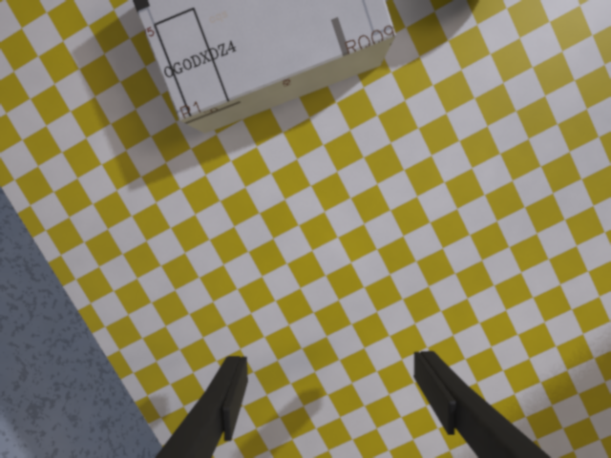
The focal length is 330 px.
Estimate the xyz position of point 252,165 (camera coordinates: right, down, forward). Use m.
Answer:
(-0.028, -0.033, 0.169)

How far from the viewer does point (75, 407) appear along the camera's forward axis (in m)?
0.516

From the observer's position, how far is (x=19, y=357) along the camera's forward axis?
1.562ft

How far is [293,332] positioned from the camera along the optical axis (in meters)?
0.179

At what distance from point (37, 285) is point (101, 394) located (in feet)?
0.716

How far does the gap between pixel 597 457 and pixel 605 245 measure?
121 millimetres

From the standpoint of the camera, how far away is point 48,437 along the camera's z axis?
0.460 metres

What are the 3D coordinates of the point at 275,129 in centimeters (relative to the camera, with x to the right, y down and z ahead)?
(-1.5, -5.1, 16.6)

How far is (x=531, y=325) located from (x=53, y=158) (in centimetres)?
26.9

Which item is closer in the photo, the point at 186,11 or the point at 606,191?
the point at 186,11

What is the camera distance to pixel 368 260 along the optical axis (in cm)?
17.3

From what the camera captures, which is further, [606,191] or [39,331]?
[39,331]

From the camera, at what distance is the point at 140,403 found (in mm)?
187

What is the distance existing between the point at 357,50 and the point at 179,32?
0.235 feet

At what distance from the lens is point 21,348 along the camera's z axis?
0.484 m

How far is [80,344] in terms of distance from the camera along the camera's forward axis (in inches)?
22.76

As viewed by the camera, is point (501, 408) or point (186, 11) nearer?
point (186, 11)
